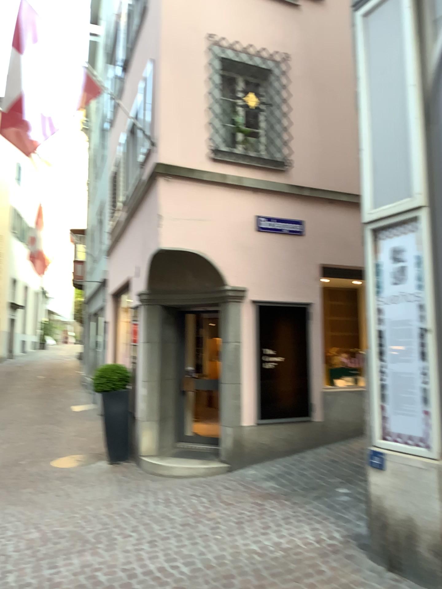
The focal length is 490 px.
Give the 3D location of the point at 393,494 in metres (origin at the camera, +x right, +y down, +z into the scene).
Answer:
(1.13, 1.35, 3.18)

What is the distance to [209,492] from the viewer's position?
4906 mm

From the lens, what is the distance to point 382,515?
10.7 feet

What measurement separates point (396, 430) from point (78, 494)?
3258mm

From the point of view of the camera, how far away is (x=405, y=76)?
335 cm

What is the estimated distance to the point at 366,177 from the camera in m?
3.53

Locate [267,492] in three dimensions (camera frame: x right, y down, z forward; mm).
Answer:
(468, 2035, 4852)

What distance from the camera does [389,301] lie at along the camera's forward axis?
339cm

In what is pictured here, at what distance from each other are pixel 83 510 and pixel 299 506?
1.96m

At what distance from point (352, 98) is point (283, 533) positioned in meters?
4.01

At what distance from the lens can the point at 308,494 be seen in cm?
475

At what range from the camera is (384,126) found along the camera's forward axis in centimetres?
349

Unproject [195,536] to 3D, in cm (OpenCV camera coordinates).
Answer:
(-19, 193, 380)

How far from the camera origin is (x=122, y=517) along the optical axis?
425 centimetres

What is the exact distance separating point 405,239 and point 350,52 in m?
2.24

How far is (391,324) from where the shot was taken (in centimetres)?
338
